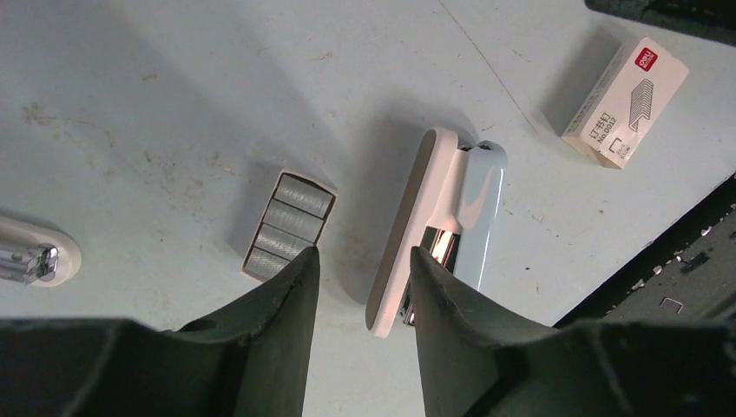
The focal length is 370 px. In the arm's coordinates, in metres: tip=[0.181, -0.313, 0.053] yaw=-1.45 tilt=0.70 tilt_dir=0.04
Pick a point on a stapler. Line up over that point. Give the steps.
Stapler: at (450, 201)
Going straight down, the gripper lands at: (359, 226)
Offset right in the picture: about 0.039 m
Offset up in the picture: about 0.017 m
Picture right, in the arm's axes = (cos(yaw), sin(yaw)) = (cos(-1.45), sin(-1.45)) = (0.121, -0.993)
Picture up, in the arm's axes = (-sin(yaw), cos(yaw)) = (0.993, 0.121)
Move = offset right * picture right + offset up * picture up = 0.039 * (0.121, -0.993) + 0.017 * (0.993, 0.121) = (0.022, -0.037) m
New position = tip + move = (0.181, -0.313) + (0.022, -0.037) = (0.203, -0.350) m
Distance to move = sqrt(0.022^2 + (-0.037)^2) = 0.043 m
Lined up already (within 0.02 m)? 0.043 >= 0.02, so no
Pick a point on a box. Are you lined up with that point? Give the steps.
Box: at (645, 74)
Going straight down, the gripper lands at: (359, 226)
Offset right in the picture: about 0.133 m
Offset up in the picture: about 0.076 m
Picture right, in the arm's axes = (cos(yaw), sin(yaw)) = (cos(-1.45), sin(-1.45)) = (0.121, -0.993)
Picture up, in the arm's axes = (-sin(yaw), cos(yaw)) = (0.993, 0.121)
Move = offset right * picture right + offset up * picture up = 0.133 * (0.121, -0.993) + 0.076 * (0.993, 0.121) = (0.092, -0.123) m
New position = tip + move = (0.181, -0.313) + (0.092, -0.123) = (0.273, -0.436) m
Distance to move = sqrt(0.092^2 + (-0.123)^2) = 0.154 m
Lined up (within 0.02 m)? 0.154 >= 0.02, so no
